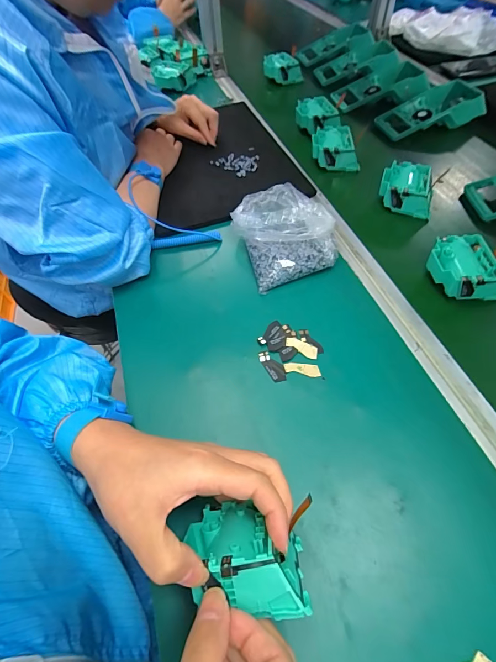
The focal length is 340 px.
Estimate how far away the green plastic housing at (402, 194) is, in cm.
50.7
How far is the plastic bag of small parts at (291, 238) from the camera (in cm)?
44.0
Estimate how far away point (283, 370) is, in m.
0.352
